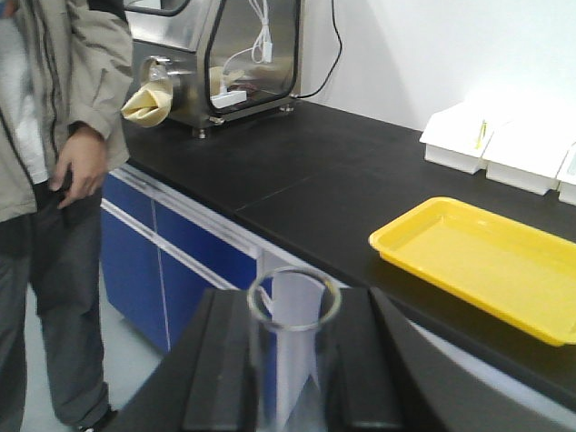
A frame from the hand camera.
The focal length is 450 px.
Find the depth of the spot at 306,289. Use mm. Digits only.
105
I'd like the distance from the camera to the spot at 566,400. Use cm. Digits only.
55
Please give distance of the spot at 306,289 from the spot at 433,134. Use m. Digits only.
1.14
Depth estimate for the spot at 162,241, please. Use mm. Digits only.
1228
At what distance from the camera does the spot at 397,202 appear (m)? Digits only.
0.96
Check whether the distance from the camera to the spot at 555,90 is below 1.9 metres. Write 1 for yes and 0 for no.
1
